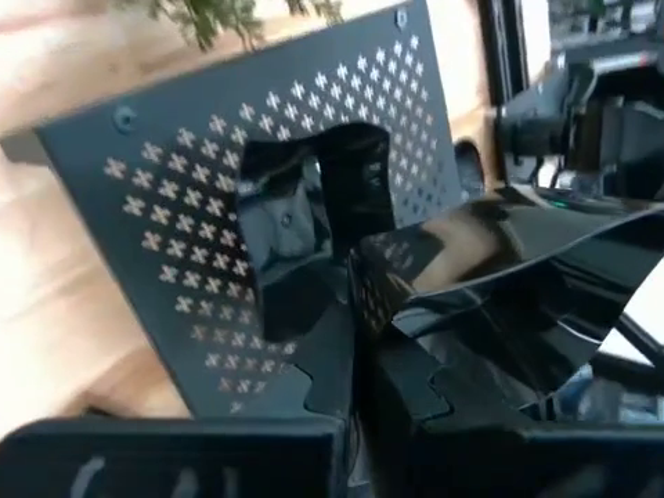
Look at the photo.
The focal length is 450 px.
does the spot at 619,150 exceed 27 centimetres in distance from the camera
Answer yes or no.
yes

Give me the range from the camera to the spot at 385,382. Roughly is fine. Say it as you would aloud.
seven centimetres

Distance of the spot at 190,85 from the lens? Roughly is fine. Say it as you would aloud.
eighteen centimetres

How far does the camera sit from the spot at 280,397? Roughly is fine. Say it as you would aloud.
six centimetres

